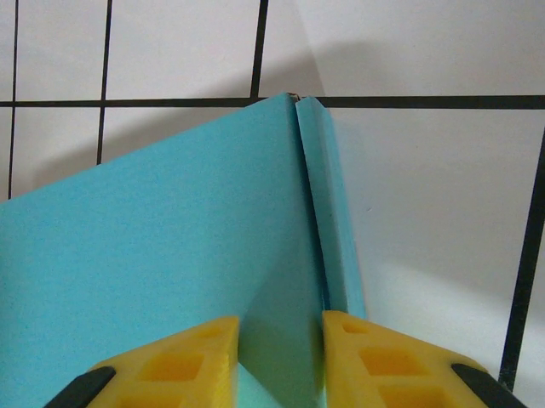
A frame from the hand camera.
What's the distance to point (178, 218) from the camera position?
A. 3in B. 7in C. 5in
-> C
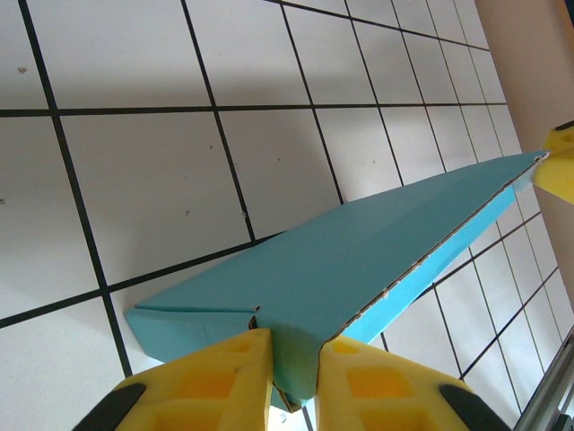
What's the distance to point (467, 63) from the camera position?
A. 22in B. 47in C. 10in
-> A
